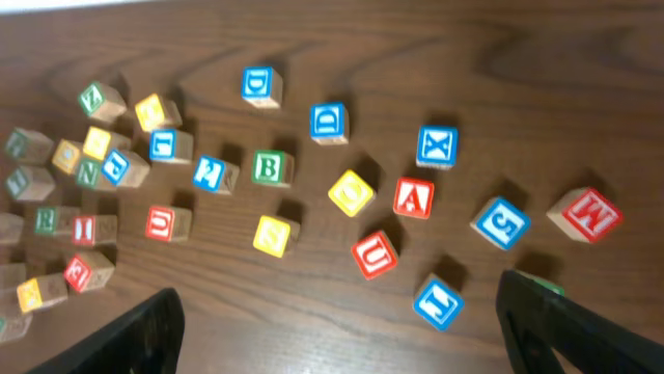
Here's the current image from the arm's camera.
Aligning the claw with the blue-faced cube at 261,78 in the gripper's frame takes 7cm to the left and 3cm up.
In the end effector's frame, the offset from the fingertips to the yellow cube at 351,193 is 2cm to the right, 6cm down and 19cm forward.
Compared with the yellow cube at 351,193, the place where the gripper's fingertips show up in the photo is lower.
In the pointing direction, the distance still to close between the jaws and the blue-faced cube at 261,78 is 26cm.
